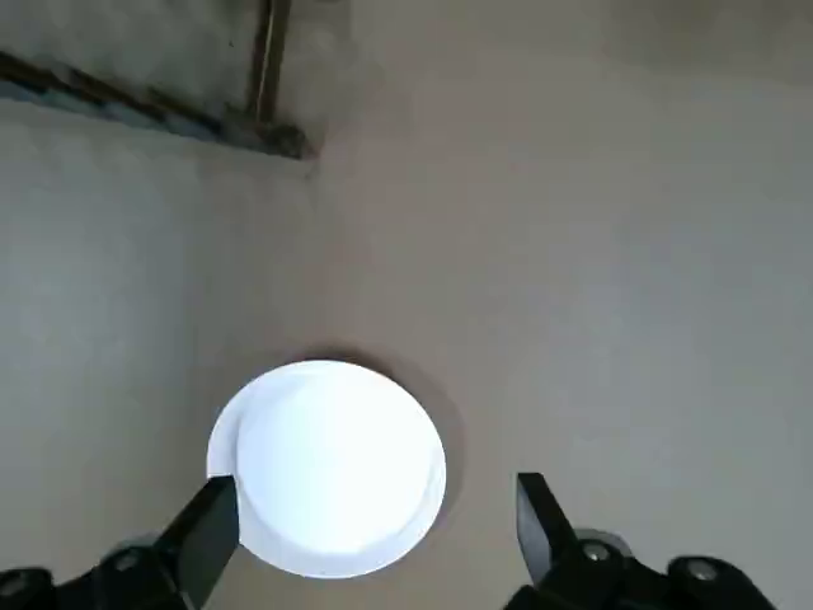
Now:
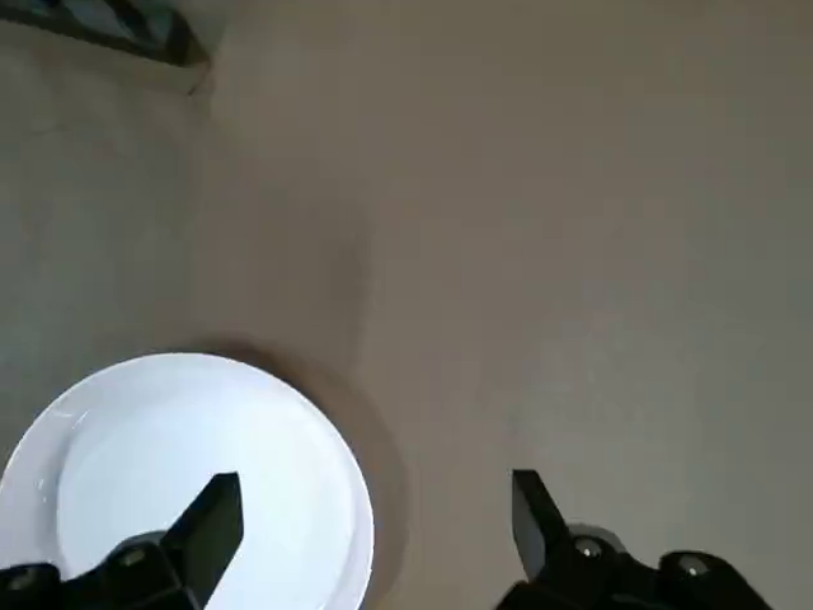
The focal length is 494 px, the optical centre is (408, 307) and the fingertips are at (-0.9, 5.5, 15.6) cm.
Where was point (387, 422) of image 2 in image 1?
[454, 398]
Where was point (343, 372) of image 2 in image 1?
[422, 366]
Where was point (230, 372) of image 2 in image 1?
[346, 372]
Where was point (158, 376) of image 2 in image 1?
[296, 377]
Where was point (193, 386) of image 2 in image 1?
[320, 382]
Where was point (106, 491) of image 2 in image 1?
[266, 454]
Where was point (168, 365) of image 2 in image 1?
[302, 369]
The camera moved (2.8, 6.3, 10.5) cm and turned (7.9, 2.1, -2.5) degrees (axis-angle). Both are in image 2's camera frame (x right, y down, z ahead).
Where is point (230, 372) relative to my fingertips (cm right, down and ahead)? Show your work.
Same point in image 1: (346, 372)
Lens distortion: small
Corrected for the turn = (346, 372) rotated by (-7.9, -2.1, 2.5) degrees = (321, 440)
Parallax in x = 321 - 230 = 91 px
Pixels from centre = 321 - 408 = -87 px
Depth = (focal length * move right - pixels from centre * move ahead) / parallax = (494 * 2.8 - (-87) * 10.5) / 91 = (1383.2 - (-913.5)) / 91 = 2296.7 / 91 = 25.2 cm
Right of the camera = (x - centre x) * depth / focal length = (230 - 408) * 25.2 / 494 = -9.1 cm
Down from the camera = (y - centre y) * depth / focal length = (372 - 307) * 25.2 / 494 = 3.3 cm
Offset = (right, down, depth) - fingertips = (-9.1, 3.3, 25.2) - (-0.9, 5.5, 15.6) = (-8.2, -2.2, 9.6) cm
Is that point where the fingertips would close? no
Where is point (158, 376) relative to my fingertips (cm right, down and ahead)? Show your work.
Same point in image 1: (296, 377)
Lens distortion: small
Corrected for the turn = (296, 377) rotated by (-7.9, -2.1, 2.5) degrees = (269, 444)
Parallax in x = 269 - 158 = 111 px
Pixels from centre = 269 - 408 = -139 px
Depth = (focal length * move right - pixels from centre * move ahead) / parallax = (494 * 2.8 - (-139) * 10.5) / 111 = (1383.2 - (-1459.5)) / 111 = 2842.7 / 111 = 25.6 cm
Right of the camera = (x - centre x) * depth / focal length = (158 - 408) * 25.6 / 494 = -13.0 cm
Down from the camera = (y - centre y) * depth / focal length = (376 - 307) * 25.6 / 494 = 3.6 cm
Offset = (right, down, depth) - fingertips = (-13.0, 3.6, 25.6) - (-0.9, 5.5, 15.6) = (-12.1, -1.9, 10.0) cm
Is that point where the fingertips would close? no
